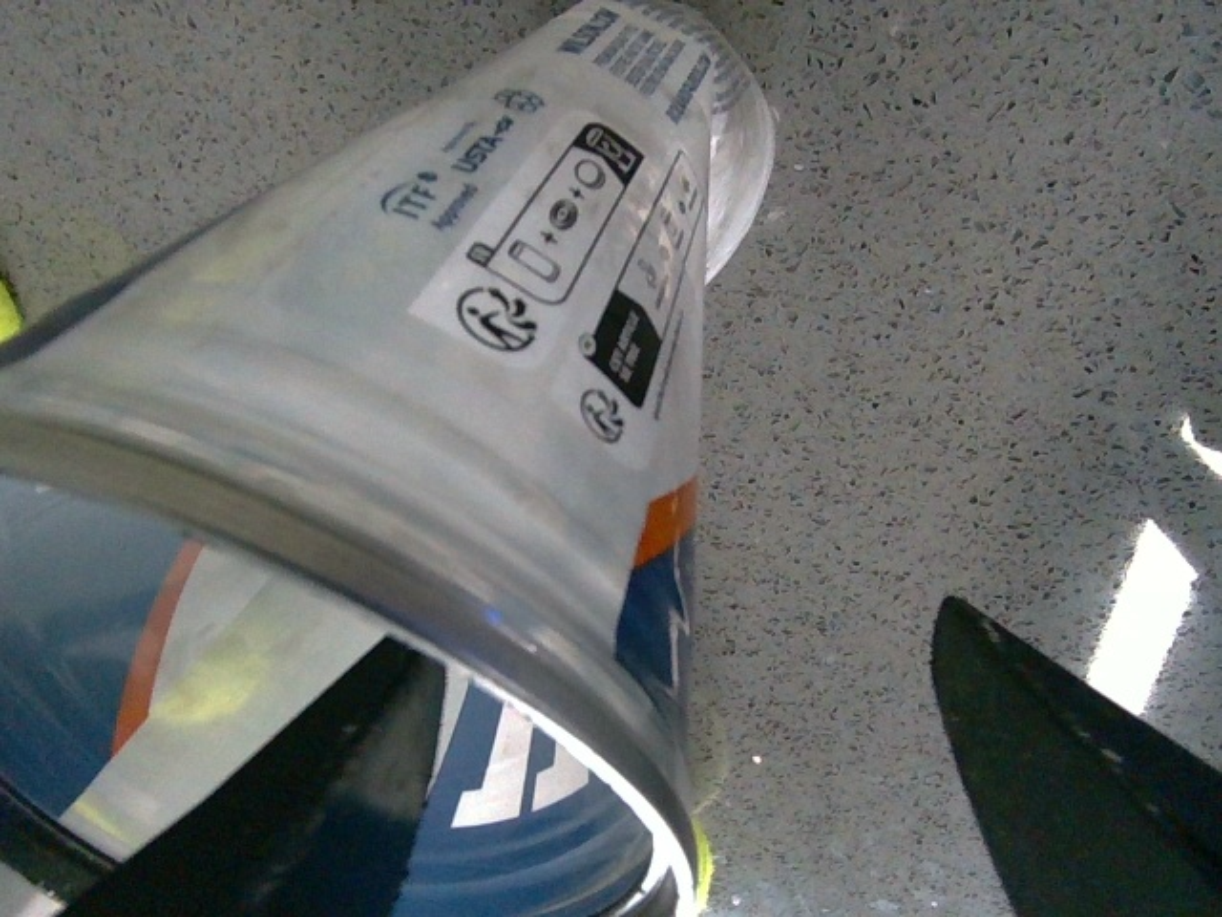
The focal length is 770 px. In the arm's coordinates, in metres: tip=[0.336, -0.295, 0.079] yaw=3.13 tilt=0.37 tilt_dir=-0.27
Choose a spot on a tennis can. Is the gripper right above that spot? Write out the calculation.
Tennis can: at (478, 363)
Where the gripper would land: (814, 342)
Gap right in the picture ≈ -0.017 m
Gap up in the picture ≈ 0.040 m (as if seen from straight overhead; perspective puts the point's pixel below the landing spot)
Picture right, in the arm's axes = (cos(yaw), sin(yaw)) = (cos(3.13), sin(3.13)) = (-1.000, 0.012)
Picture up, in the arm's axes = (-sin(yaw), cos(yaw)) = (-0.012, -1.000)
Move = gap right · picture right + gap up · picture up = -0.017 · (-1.000, 0.012) + 0.040 · (-0.012, -1.000) = (0.017, -0.040) m
New position = tip + move = (0.336, -0.295) + (0.017, -0.040) = (0.353, -0.335) m
Distance to move = √(0.017² + (-0.040)²) = 0.043 m
Lined up (within 0.02 m)? 0.043 ≥ 0.02, so no
